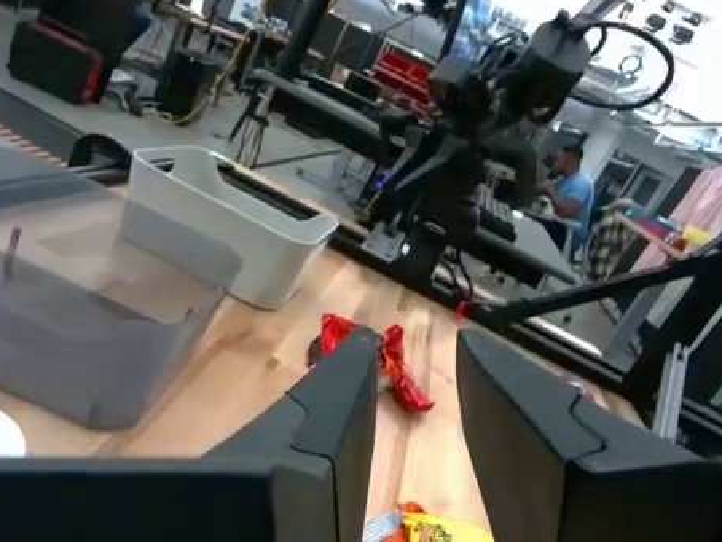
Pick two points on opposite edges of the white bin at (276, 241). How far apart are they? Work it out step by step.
Actual size ≈ 18.1 cm
Edges: (131, 173), (306, 268)
Size in pixels = √((306 - 131)² + (268 - 173)²) = 199 px
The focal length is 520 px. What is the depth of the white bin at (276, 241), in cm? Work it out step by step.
Distance = focal length · actual size / size in pixels = 520 · 18.1 / 199 = 47.3 cm
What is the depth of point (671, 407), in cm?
66.4
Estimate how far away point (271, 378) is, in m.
0.406
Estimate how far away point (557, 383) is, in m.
0.079
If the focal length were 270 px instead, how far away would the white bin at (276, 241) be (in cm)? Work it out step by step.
Distance = focal length · actual size / size in pixels = 270 · 18.1 / 199 = 24.6 cm
